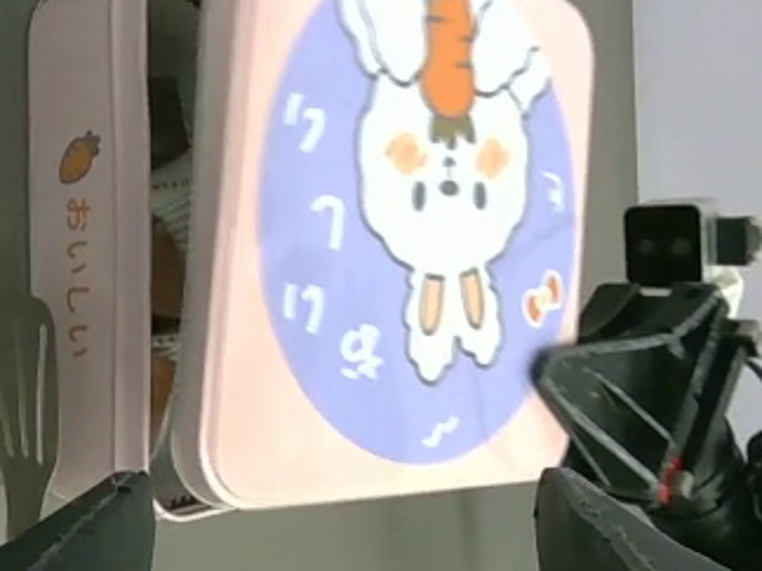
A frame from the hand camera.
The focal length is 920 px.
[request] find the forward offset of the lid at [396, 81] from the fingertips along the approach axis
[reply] around 16.5 centimetres
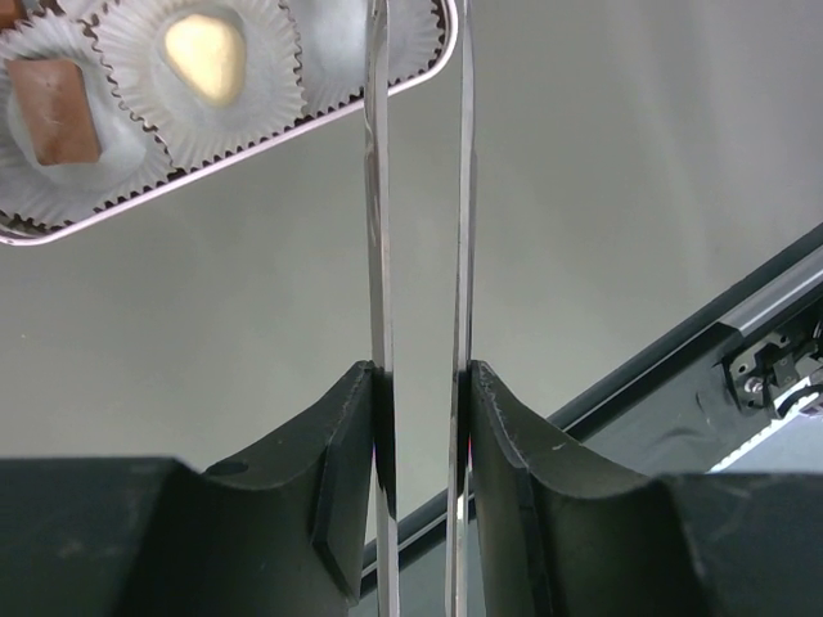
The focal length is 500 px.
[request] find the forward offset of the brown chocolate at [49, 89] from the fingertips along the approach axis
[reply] around 9.1 centimetres
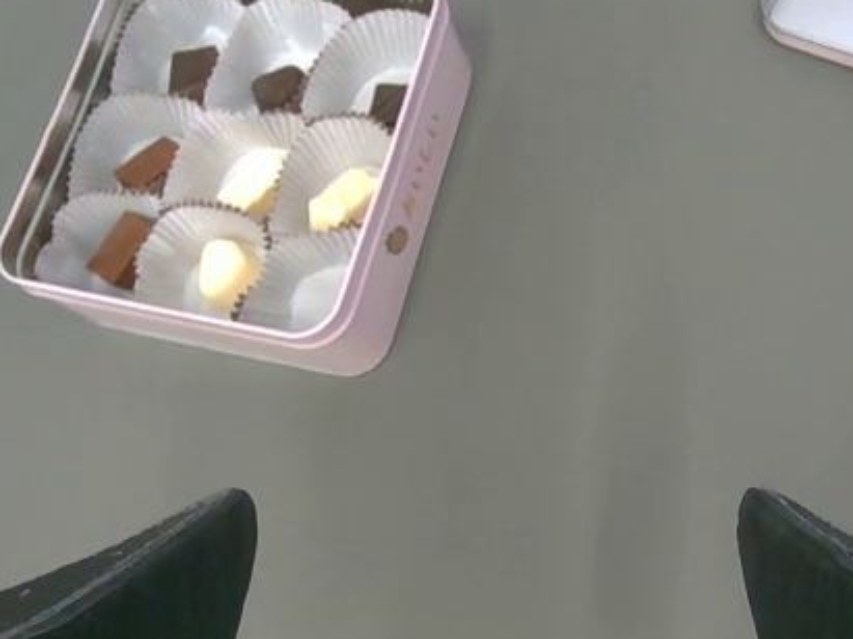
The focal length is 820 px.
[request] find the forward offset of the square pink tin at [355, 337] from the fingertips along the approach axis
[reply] around 16.2 centimetres
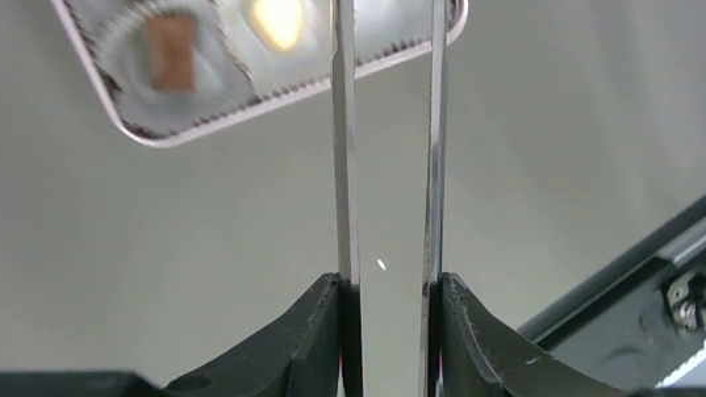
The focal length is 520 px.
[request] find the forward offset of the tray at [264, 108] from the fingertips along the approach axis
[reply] around 11.8 centimetres
